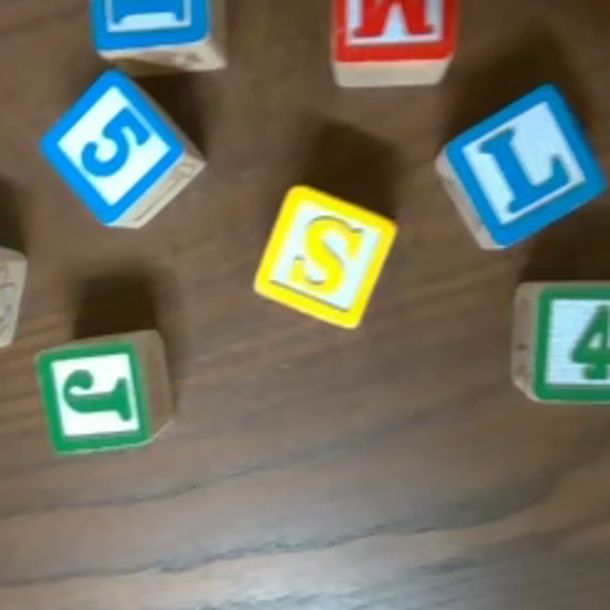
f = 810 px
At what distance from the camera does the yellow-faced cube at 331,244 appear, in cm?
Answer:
about 21.1 centimetres
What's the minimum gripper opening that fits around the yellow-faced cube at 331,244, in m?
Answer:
about 0.031 metres
